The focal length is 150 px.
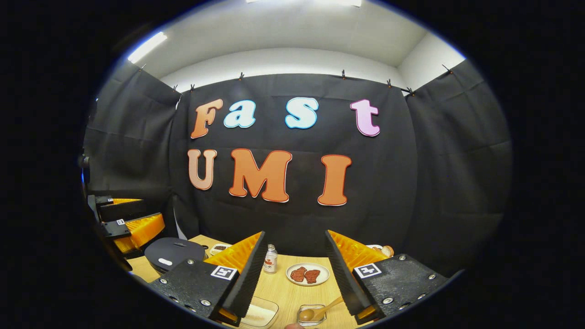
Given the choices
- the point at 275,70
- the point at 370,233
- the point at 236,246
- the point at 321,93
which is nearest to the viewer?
the point at 236,246

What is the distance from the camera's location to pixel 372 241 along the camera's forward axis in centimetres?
68.8

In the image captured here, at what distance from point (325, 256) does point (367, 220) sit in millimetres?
349

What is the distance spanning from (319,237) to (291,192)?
34.0 cm

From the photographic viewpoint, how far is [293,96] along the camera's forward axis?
842 millimetres

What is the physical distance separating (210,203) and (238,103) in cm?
76.9

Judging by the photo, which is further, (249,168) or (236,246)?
(249,168)

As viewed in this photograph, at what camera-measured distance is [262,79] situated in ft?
2.862

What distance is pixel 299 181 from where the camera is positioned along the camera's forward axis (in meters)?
0.780

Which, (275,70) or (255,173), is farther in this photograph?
(275,70)

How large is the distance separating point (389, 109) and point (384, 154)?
1.302ft

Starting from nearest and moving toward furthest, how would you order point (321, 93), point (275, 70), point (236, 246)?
point (236, 246)
point (321, 93)
point (275, 70)

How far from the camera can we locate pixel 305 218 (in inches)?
29.84

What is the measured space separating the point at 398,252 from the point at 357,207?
0.559 m

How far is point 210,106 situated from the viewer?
0.839m

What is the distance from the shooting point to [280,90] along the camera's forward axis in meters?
0.859

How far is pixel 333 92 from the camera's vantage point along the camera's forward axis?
83.3 centimetres

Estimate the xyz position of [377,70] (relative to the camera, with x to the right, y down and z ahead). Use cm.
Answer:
(95.2, -123.2, 108.8)

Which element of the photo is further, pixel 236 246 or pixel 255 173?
pixel 255 173

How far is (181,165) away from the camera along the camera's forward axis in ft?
2.700

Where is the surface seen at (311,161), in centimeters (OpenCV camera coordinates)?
(9.7, -3.5, 78.3)

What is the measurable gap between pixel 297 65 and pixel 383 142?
40.43 inches

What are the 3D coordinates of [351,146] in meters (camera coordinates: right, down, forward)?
(0.326, -0.130, 0.776)
